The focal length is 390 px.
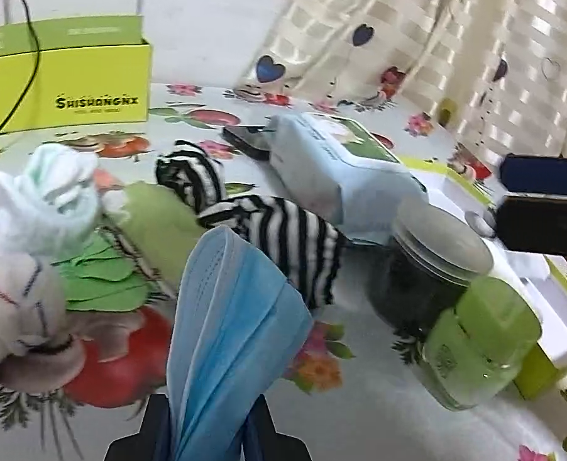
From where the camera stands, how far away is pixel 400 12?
554 millimetres

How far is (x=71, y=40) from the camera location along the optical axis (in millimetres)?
336

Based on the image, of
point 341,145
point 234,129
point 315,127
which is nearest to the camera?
point 341,145

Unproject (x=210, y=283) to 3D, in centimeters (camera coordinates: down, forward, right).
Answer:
(1.6, 11.5, -2.2)

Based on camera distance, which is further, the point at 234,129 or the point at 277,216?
the point at 234,129

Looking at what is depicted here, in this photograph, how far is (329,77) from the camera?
63.7 centimetres

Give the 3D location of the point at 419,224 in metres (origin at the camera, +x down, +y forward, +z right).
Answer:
(-0.006, 0.224, 0.082)

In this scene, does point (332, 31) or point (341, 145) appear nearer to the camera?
point (341, 145)

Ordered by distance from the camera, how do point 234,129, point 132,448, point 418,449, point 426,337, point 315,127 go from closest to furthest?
point 132,448 → point 418,449 → point 426,337 → point 315,127 → point 234,129

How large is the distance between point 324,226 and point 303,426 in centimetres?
9.9

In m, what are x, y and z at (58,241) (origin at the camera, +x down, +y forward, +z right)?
(0.002, 0.174, -0.114)

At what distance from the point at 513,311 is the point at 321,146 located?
175 millimetres

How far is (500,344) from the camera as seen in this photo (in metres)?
0.16

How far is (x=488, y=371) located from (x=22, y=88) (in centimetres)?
47.5

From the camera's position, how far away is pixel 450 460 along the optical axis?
15.9 cm

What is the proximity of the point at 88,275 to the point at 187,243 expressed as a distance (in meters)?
0.06

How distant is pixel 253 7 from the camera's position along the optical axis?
55.5cm

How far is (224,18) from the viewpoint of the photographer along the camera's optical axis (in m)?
0.55

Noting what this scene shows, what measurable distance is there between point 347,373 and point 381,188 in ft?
0.43

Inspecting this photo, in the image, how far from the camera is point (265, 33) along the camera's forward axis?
23.02 inches

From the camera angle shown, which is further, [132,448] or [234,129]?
[234,129]

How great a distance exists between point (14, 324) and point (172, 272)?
7.7 cm

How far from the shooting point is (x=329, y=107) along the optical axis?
0.68 m
